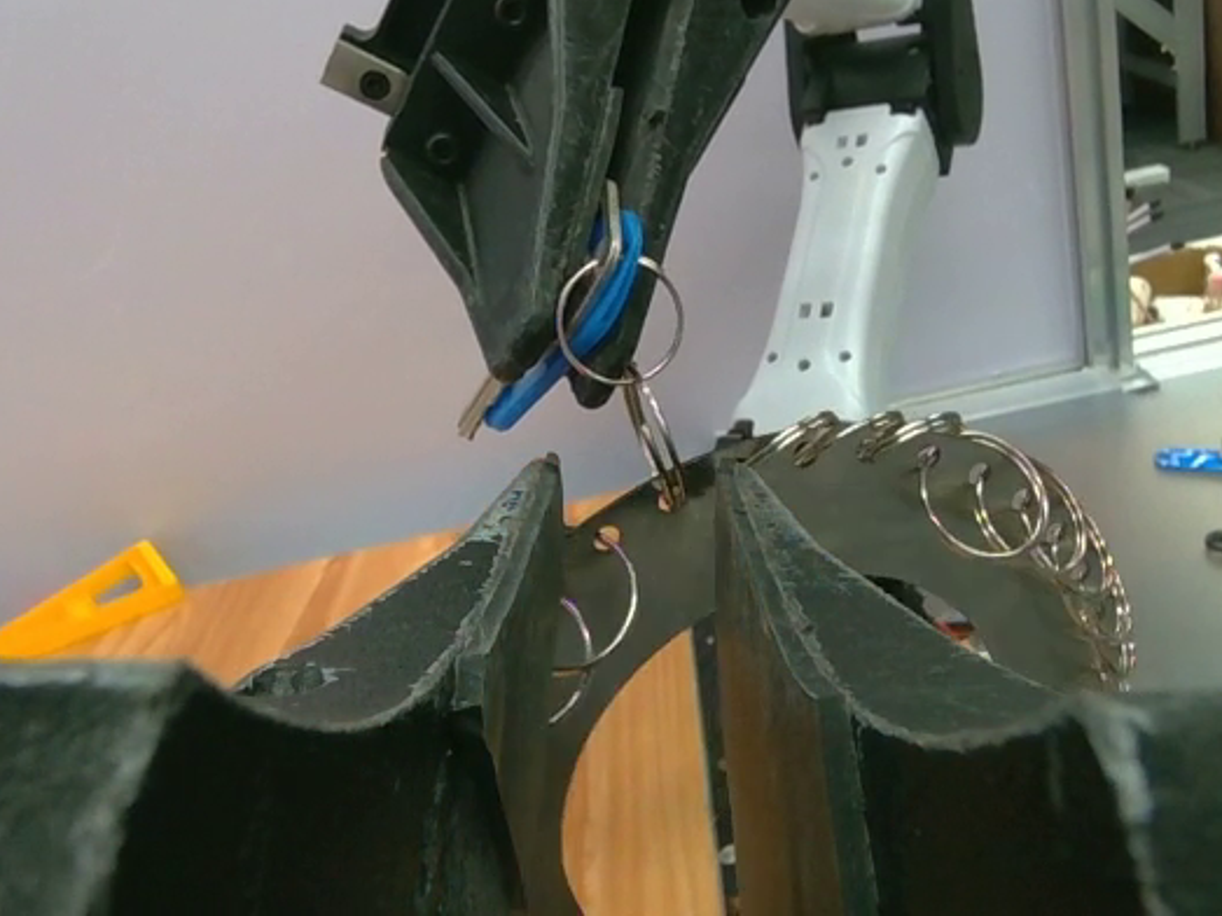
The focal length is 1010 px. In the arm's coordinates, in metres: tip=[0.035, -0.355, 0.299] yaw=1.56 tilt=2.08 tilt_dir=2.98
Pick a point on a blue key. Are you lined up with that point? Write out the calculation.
Blue key: at (526, 391)
Spot straight below the gripper: (641, 481)
Error right in the image: about -0.013 m
Error up in the image: about 0.006 m
Image right, in the arm's axes = (cos(yaw), sin(yaw)) = (cos(1.56), sin(1.56)) = (0.011, 1.000)
Image up, in the arm's axes = (-sin(yaw), cos(yaw)) = (-1.000, 0.011)
Move = error right * image right + error up * image up = -0.013 * (0.011, 1.000) + 0.006 * (-1.000, 0.011) = (-0.006, -0.013) m
Goal = tip + move = (0.035, -0.355) + (-0.006, -0.013) = (0.029, -0.368) m
Length of the move = sqrt((-0.006)^2 + (-0.013)^2) = 0.014 m
Lined up (within 0.02 m)? 0.014 < 0.02, so yes
